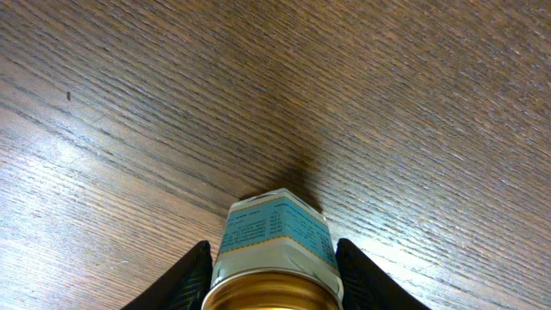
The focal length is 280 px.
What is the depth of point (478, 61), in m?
0.091
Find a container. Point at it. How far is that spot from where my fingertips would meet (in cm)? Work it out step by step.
Where the fingertips would meet: pixel (273, 254), depth ≈ 9.5 cm
Container: pixel (276, 271), depth ≈ 7.4 cm
Ahead = object depth - fingertip depth = 7.4 - 9.5 = -2.1 cm
Right of the fingertips ≈ 0.1 cm
Down from the fingertips ≈ -0.3 cm
Straight-line distance = √(ahead² + right² + down²) = √((-2.1)² + 0.1² + (-0.3)²) = 2.1 cm
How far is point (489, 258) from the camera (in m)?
0.123
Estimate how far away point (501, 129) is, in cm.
10.0
